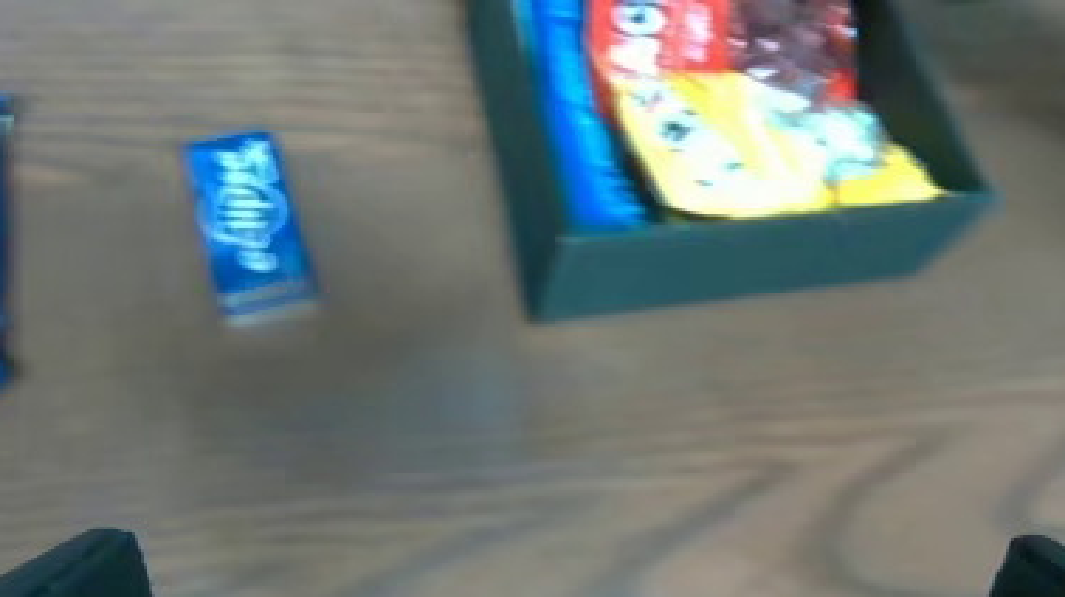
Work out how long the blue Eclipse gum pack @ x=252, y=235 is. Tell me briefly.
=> Tip to tip, the blue Eclipse gum pack @ x=252, y=235 measures about 0.083 metres.
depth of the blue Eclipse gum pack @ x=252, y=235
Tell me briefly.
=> The distance from the camera to the blue Eclipse gum pack @ x=252, y=235 is 0.386 metres.
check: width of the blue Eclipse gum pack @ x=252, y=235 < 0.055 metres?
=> Yes.
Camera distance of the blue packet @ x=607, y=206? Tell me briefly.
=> The depth of the blue packet @ x=607, y=206 is 0.390 metres.
